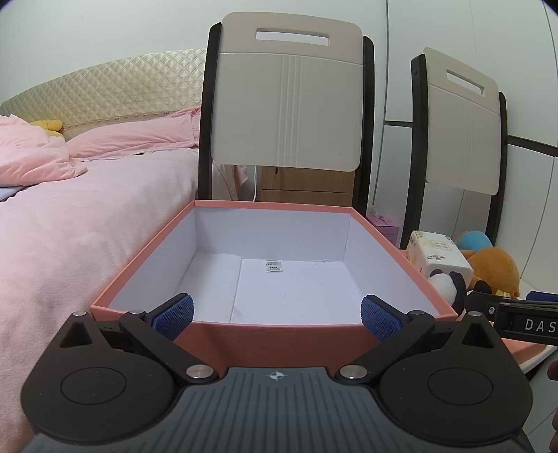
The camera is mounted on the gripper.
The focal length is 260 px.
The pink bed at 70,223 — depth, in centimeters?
Looks like 21.3 cm.
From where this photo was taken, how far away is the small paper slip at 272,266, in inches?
It's roughly 19.4 in from the lens.
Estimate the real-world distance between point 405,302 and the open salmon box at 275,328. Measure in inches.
That's roughly 7.3 in.
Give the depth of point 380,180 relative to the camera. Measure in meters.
It's roughly 1.432 m from the lens.
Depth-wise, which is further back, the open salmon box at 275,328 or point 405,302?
Point 405,302 lies farther out.
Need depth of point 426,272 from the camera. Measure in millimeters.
342 mm or so.
